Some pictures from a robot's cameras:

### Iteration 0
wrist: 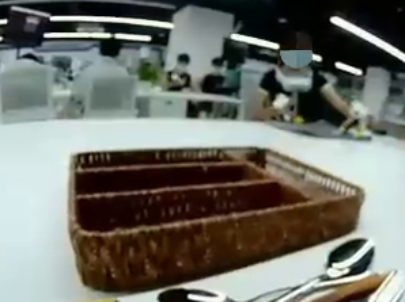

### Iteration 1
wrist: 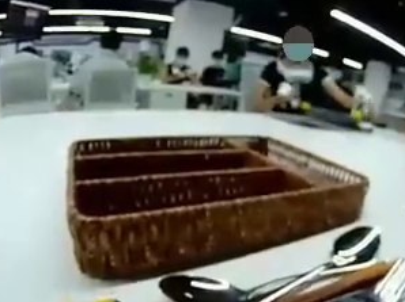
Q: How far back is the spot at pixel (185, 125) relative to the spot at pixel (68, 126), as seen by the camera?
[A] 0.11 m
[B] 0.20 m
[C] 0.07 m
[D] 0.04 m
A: [A]
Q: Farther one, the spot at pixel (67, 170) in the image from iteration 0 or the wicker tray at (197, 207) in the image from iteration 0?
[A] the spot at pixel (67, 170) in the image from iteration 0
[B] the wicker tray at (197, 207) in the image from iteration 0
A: [A]
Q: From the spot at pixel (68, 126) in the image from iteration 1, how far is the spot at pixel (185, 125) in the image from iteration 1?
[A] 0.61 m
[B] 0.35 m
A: [B]
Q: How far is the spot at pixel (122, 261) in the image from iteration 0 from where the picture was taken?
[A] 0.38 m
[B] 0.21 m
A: [B]
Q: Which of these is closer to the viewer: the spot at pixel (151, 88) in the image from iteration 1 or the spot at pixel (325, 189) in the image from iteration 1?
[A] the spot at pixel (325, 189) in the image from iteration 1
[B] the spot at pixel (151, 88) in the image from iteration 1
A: [A]
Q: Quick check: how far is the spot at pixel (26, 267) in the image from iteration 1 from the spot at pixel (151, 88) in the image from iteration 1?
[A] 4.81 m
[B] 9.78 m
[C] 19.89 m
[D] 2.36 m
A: [D]
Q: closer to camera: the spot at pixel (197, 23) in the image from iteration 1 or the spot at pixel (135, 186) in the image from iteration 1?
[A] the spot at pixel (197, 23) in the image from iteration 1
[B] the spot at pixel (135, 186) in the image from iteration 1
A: [B]
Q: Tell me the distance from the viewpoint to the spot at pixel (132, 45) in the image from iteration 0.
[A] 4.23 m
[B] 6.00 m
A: [A]
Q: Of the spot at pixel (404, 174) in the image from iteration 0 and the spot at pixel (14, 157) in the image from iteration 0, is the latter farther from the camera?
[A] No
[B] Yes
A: [A]
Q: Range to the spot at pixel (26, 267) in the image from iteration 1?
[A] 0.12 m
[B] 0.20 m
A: [B]
